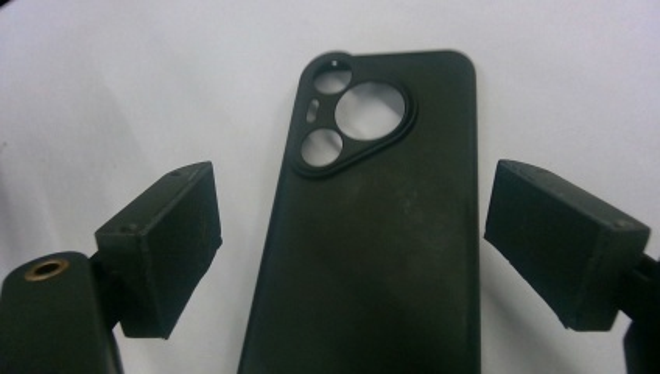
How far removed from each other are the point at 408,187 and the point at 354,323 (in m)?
0.048

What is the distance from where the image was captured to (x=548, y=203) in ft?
0.247

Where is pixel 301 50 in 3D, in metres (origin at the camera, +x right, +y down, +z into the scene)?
(-0.015, -0.073, 0.179)

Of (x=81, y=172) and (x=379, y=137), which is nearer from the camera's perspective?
(x=379, y=137)

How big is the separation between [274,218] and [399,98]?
0.073m

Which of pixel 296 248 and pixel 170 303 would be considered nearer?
pixel 170 303

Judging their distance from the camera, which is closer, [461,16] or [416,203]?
[416,203]

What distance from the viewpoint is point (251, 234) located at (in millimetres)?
142

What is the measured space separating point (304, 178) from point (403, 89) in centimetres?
5.6

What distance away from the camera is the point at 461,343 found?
8.9 cm

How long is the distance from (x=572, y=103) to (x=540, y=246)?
0.280 feet

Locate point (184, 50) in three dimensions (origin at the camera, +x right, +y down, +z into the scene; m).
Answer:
(-0.087, -0.083, 0.203)

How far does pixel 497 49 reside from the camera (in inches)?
5.91

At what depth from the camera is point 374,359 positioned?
0.093m

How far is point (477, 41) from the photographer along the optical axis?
15.5 cm

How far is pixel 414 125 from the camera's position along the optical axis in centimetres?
13.3

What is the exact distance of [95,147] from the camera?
18.8 centimetres
